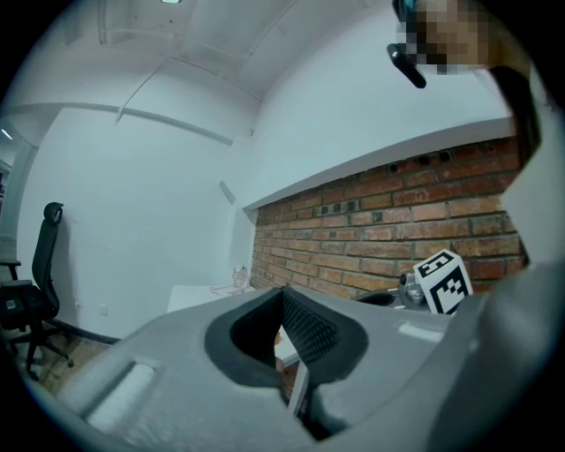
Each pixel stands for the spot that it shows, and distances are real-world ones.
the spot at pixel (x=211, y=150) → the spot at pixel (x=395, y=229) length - 153 cm
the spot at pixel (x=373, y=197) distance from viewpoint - 44 cm
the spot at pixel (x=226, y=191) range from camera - 116 cm
